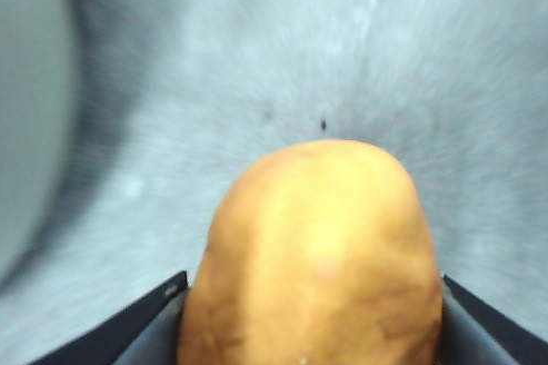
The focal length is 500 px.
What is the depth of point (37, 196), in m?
0.19
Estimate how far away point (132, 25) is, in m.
0.23
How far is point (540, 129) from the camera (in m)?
0.20
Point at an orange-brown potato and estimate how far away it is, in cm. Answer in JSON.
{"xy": [314, 306], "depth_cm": 9.0}
